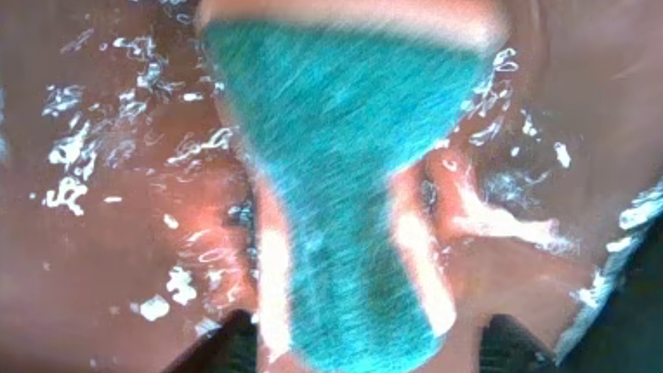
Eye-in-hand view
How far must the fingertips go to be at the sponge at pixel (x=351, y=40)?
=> The distance separating the sponge at pixel (x=351, y=40) from the fingertips is 5.0 cm.
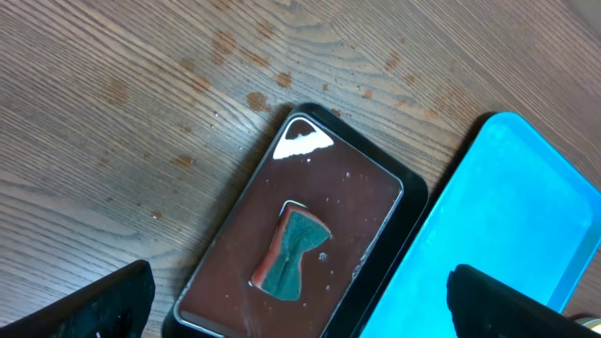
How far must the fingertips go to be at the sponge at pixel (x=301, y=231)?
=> The distance separating the sponge at pixel (x=301, y=231) from the fingertips is 23.2 cm.
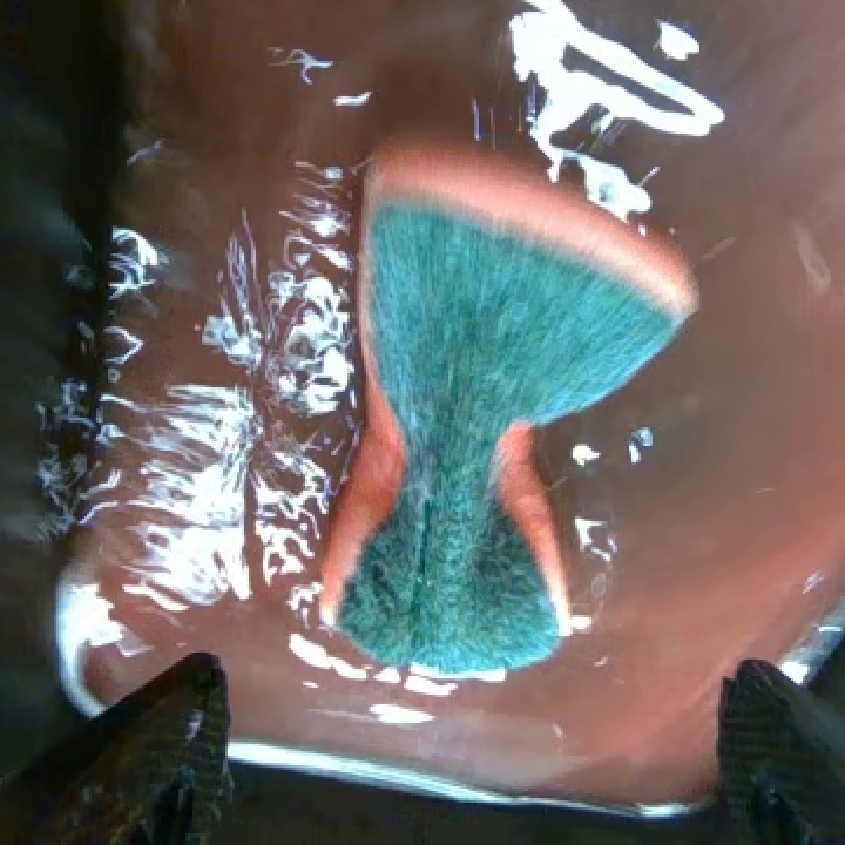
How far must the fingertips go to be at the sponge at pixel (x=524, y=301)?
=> The distance separating the sponge at pixel (x=524, y=301) from the fingertips is 5.2 cm.
